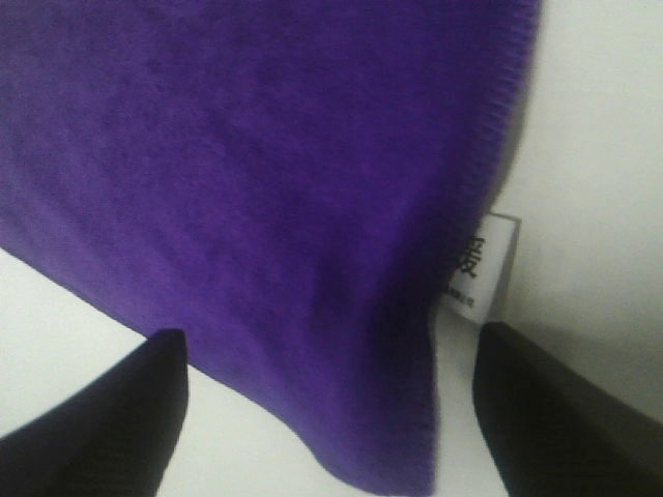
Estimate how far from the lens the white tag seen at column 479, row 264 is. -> 4.4 in
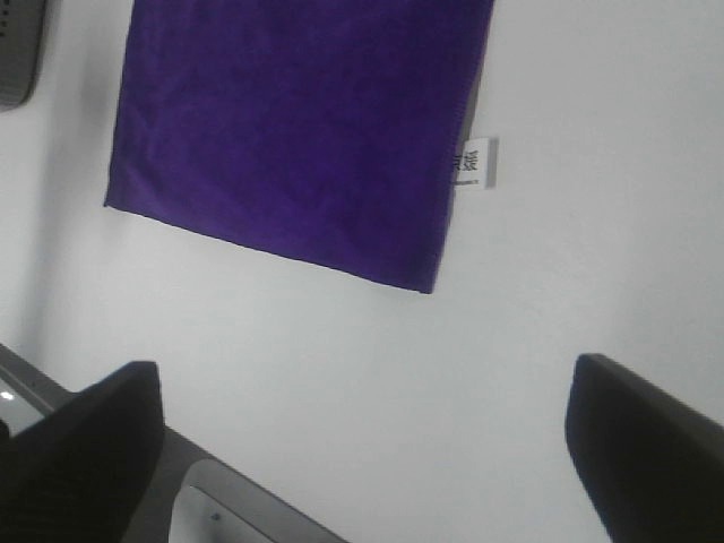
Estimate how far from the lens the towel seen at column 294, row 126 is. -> 13.1 in
